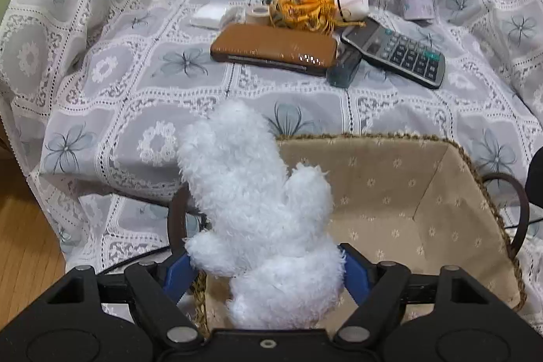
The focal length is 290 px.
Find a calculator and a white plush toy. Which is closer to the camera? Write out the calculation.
Calculator: at (396, 51), depth: about 34.3 cm
White plush toy: at (255, 199), depth: about 11.7 cm
Compare the depths: 11.7 < 34.3
Closer: white plush toy
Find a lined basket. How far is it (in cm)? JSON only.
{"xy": [383, 195], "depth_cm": 29.0}
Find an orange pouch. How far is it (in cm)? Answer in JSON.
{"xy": [302, 9], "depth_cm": 34.1}
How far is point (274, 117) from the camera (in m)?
0.268
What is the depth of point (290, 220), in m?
0.114
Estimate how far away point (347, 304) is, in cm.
23.8
